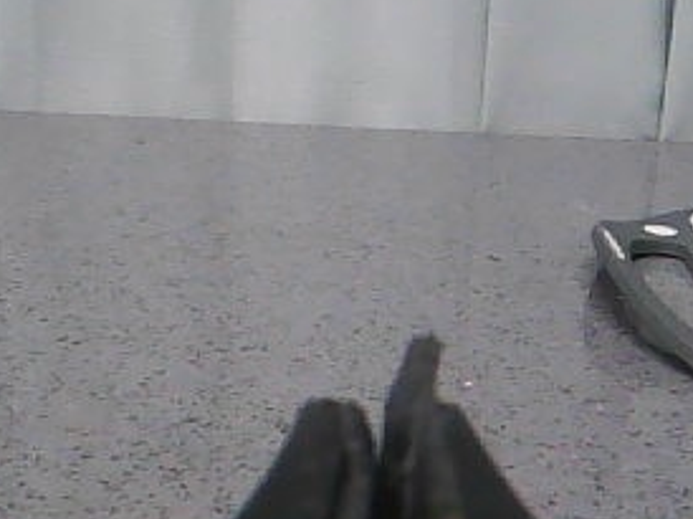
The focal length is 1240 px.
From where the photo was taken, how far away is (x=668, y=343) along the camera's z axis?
439 millimetres

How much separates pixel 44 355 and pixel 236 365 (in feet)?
0.217

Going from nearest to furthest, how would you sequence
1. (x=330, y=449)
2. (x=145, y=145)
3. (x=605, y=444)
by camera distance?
(x=330, y=449) → (x=605, y=444) → (x=145, y=145)

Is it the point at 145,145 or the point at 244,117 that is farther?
the point at 244,117

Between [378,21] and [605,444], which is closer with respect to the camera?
[605,444]

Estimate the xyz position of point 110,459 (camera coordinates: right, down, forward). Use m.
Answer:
(-0.068, 0.057, 0.364)

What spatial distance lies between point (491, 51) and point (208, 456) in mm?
460

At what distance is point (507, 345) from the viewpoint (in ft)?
1.483

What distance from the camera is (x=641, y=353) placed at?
0.450 metres

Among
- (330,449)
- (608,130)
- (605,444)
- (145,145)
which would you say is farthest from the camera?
(608,130)

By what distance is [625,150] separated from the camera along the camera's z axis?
0.749m

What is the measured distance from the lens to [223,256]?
0.537 meters

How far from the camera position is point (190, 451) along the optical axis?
36.9cm

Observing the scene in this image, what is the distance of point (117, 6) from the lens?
76.4cm

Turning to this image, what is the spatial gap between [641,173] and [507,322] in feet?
0.847

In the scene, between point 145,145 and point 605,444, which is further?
point 145,145

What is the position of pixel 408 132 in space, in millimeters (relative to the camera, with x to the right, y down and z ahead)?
(39, -79, 773)

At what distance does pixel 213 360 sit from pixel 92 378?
4.2 cm

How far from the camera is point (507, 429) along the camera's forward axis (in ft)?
1.275

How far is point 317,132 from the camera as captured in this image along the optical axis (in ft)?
2.508

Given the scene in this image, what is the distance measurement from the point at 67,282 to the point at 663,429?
0.242 m

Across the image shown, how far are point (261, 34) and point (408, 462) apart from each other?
67.7cm

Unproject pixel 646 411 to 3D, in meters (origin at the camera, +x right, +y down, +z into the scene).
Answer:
(0.098, 0.049, 0.403)
